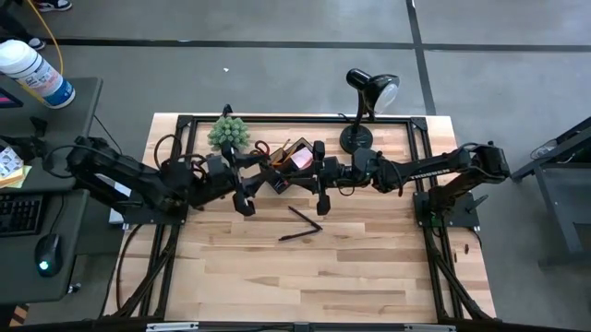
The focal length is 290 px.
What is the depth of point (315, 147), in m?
0.758
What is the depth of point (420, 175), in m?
0.710
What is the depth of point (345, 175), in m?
0.734
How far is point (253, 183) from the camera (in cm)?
65.0
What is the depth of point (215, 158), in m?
0.624
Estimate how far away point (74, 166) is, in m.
0.701
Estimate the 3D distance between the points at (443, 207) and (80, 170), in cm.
98.6
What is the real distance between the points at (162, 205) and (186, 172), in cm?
35.2
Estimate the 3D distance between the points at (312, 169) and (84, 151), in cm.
55.5
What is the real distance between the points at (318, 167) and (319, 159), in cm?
3.6
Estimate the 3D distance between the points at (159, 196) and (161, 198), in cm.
0.9
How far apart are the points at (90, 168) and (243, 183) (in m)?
0.371
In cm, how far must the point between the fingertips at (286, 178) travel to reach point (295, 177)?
2.3
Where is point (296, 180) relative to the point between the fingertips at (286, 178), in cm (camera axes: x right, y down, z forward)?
2.6, 0.4, -1.1
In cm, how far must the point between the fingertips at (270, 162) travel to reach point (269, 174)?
2.9
